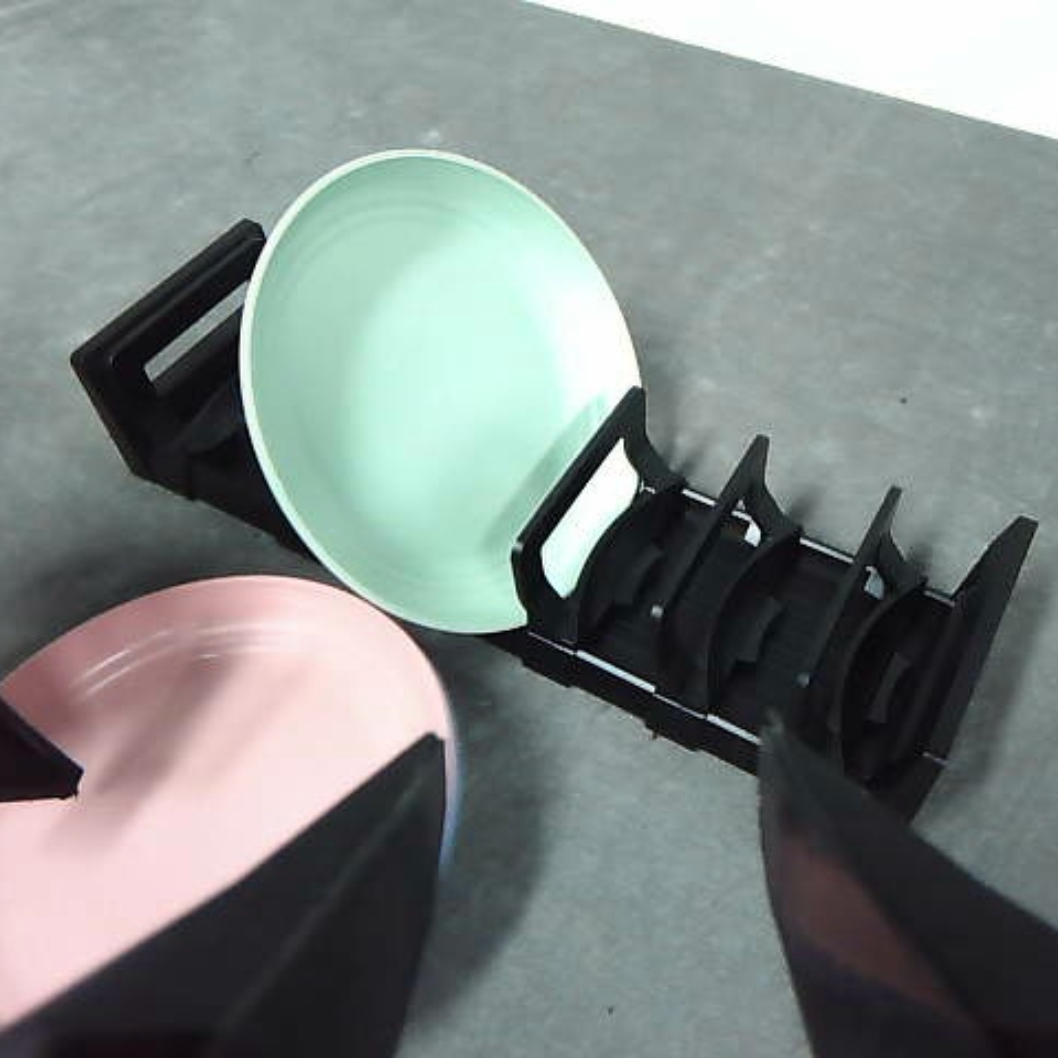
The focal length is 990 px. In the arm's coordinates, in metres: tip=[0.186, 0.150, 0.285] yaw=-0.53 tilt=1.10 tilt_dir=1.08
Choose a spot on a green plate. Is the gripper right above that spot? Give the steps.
Green plate: at (424, 375)
Going straight down, the gripper lands: below the picture
Offset right in the picture ≈ -0.086 m
Offset up in the picture ≈ 0.275 m
Picture right, in the arm's axes = (cos(yaw), sin(yaw)) = (cos(-0.53), sin(-0.53)) = (0.863, -0.506)
Picture up, in the arm's axes = (-sin(yaw), cos(yaw)) = (0.506, 0.863)
Move = offset right × picture right + offset up × picture up = -0.086 × (0.863, -0.506) + 0.275 × (0.506, 0.863) = (0.065, 0.281) m
New position = tip + move = (0.186, 0.150) + (0.065, 0.281) = (0.251, 0.431) m
Length of the move = √(0.065² + 0.281²) = 0.288 m
Lined up (within 0.02 m)? 0.288 ≥ 0.02, so no
